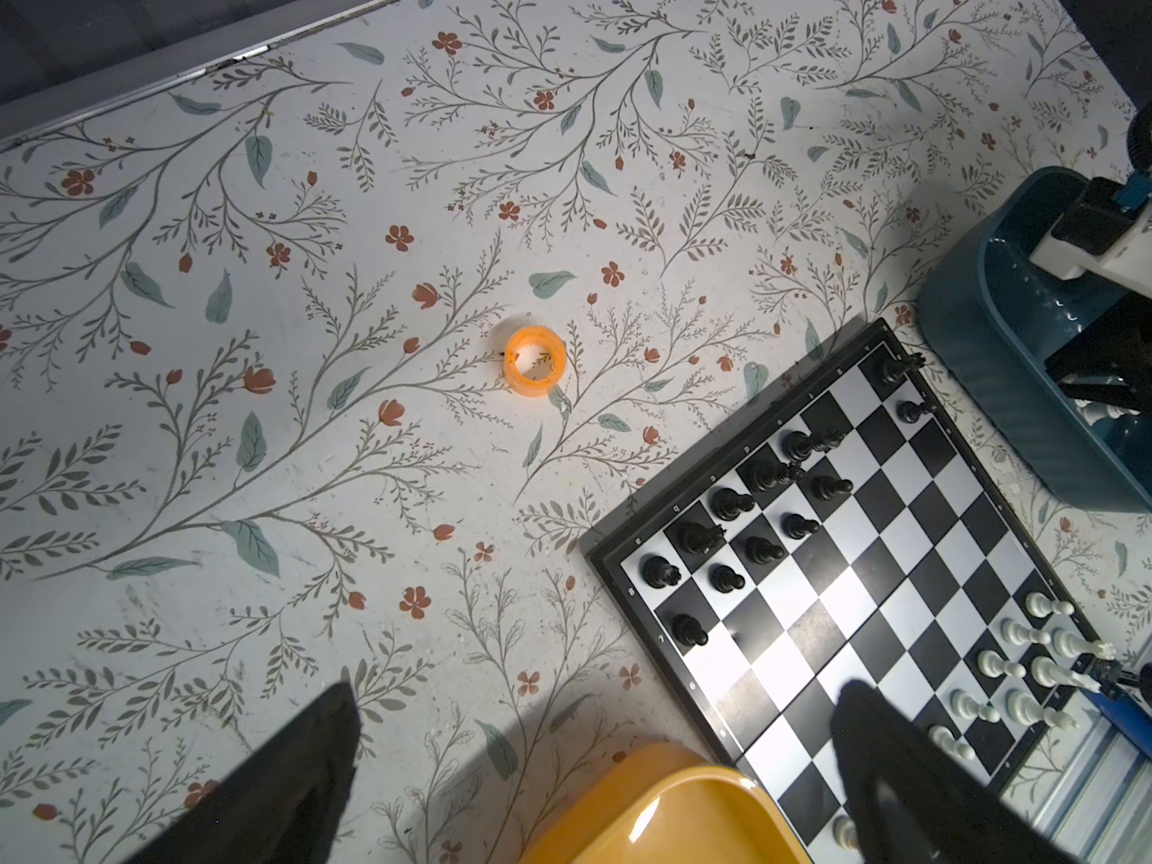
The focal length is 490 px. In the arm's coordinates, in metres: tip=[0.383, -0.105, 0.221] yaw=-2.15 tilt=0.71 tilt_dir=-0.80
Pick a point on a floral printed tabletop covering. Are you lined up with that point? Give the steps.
Floral printed tabletop covering: at (242, 493)
Going straight down, the gripper lands at: (528, 602)
Gap right in the image ≈ -0.159 m
Gap up in the image ≈ 0.059 m
Image right, in the arm's axes = (cos(yaw), sin(yaw)) = (cos(-2.15), sin(-2.15)) = (-0.547, -0.837)
Image up, in the arm's axes = (-sin(yaw), cos(yaw)) = (0.837, -0.547)
Move = gap right × image right + gap up × image up = -0.159 × (-0.547, -0.837) + 0.059 × (0.837, -0.547) = (0.136, 0.101) m
Target = tip + move = (0.383, -0.105) + (0.136, 0.101) = (0.519, -0.004) m
Length of the move = √(0.136² + 0.101²) = 0.169 m
Lined up (within 0.02 m)? 0.169 ≥ 0.02, so no
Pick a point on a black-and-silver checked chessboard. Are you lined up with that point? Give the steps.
Black-and-silver checked chessboard: at (885, 601)
Going straight down, the gripper lands at: (528, 602)
Gap right in the image ≈ 0.238 m
Gap up in the image ≈ -0.006 m
Image right, in the arm's axes = (cos(yaw), sin(yaw)) = (cos(-2.15), sin(-2.15)) = (-0.547, -0.837)
Image up, in the arm's axes = (-sin(yaw), cos(yaw)) = (0.837, -0.547)
Move = gap right × image right + gap up × image up = 0.238 × (-0.547, -0.837) + (-0.006) × (0.837, -0.547) = (-0.135, -0.196) m
Target = tip + move = (0.383, -0.105) + (-0.135, -0.196) = (0.248, -0.301) m
Length of the move = √((-0.135)² + (-0.196)²) = 0.238 m
Lined up (within 0.02 m)? 0.238 ≥ 0.02, so no
